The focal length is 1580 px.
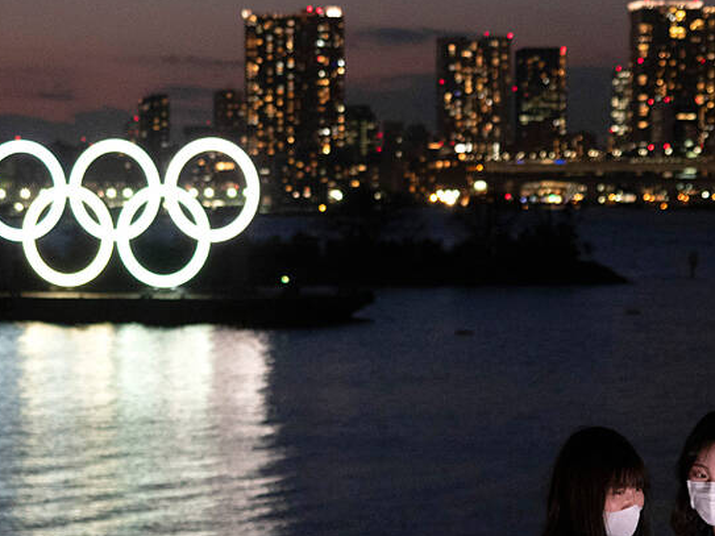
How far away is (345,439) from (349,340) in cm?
2244

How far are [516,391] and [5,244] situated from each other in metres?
32.5

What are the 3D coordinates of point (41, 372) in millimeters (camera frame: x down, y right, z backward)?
(3176, -9642, -48003)

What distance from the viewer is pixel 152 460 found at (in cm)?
3212

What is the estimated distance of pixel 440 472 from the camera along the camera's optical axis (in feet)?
102

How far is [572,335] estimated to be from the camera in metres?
62.4

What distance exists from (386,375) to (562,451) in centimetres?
4344

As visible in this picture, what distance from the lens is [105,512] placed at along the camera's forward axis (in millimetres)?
26546

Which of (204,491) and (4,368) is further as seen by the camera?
(4,368)

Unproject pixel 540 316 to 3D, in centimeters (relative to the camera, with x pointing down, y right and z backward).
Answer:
(223, 834, -7185)

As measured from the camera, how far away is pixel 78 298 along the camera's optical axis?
63214mm

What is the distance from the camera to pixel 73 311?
207 feet

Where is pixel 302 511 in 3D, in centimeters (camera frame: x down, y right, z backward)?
(419, -95, -2698)

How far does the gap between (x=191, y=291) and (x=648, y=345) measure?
18.7 meters

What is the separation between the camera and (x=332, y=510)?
27.0 meters

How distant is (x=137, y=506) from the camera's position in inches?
1069

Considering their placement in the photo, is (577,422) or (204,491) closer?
(204,491)

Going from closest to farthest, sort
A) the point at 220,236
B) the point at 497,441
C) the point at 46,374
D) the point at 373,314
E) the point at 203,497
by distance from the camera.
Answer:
the point at 203,497
the point at 497,441
the point at 46,374
the point at 220,236
the point at 373,314

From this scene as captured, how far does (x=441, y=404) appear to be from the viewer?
41362 millimetres

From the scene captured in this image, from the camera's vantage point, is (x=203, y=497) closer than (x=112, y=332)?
Yes

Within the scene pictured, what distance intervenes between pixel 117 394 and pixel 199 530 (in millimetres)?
17453

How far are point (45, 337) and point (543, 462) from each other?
101 feet

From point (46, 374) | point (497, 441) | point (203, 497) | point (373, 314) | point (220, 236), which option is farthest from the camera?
point (373, 314)
